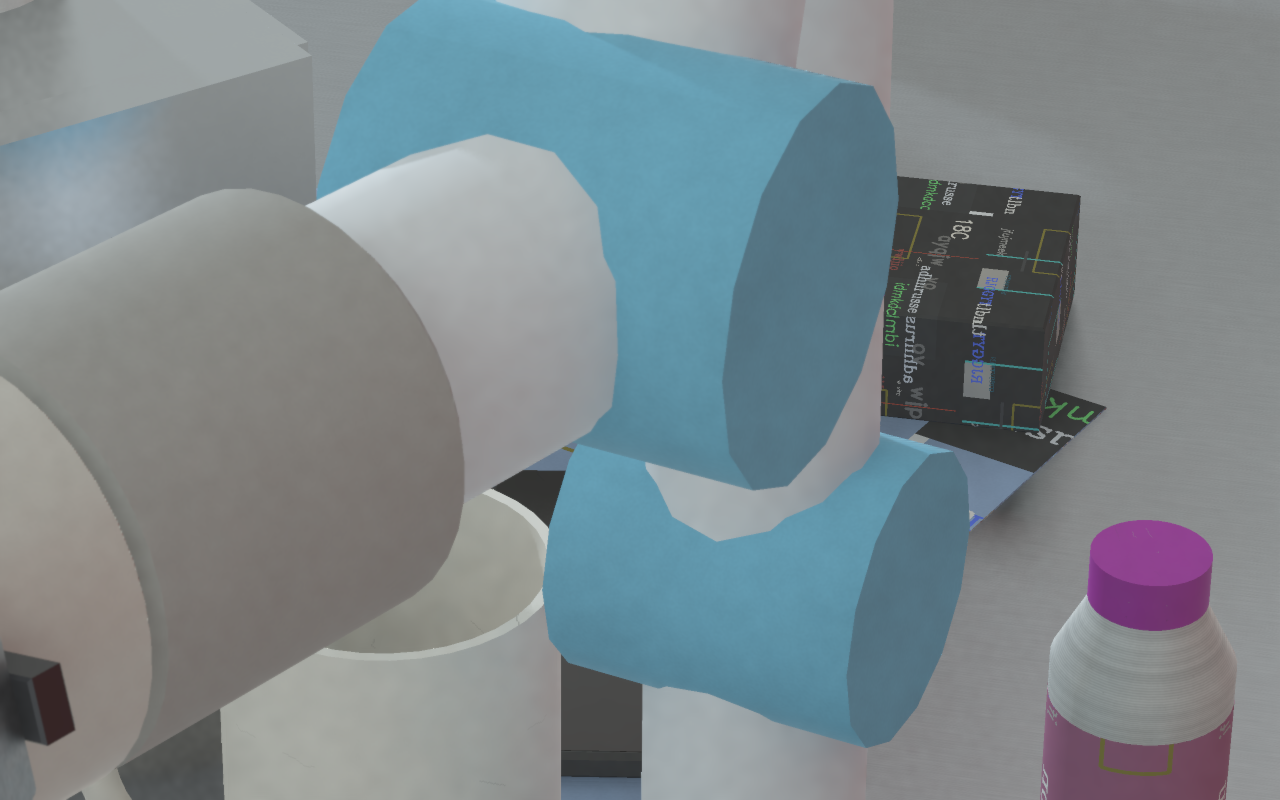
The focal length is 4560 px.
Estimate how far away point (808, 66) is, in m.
0.916
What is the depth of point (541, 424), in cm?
69.9
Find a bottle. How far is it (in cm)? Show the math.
Position in the image: (1141, 675)
Edges: (1050, 656), (1236, 668)
Span in pixels = sqrt((1236 - 1050)^2 + (668 - 656)^2) = 186 px
Physical span: about 4.6 cm
Depth = focal length * physical span / span in pixels = 4560 * 4.6 / 186 = 112.8 cm
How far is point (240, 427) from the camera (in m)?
0.639
